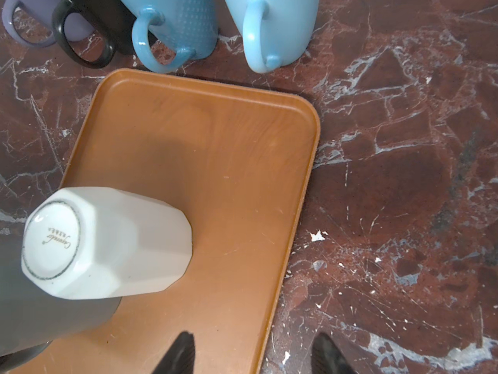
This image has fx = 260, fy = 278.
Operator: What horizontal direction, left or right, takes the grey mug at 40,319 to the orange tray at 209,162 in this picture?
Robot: right
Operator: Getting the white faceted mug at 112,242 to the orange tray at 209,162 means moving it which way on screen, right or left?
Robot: right
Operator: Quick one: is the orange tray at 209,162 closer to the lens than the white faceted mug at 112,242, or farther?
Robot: farther
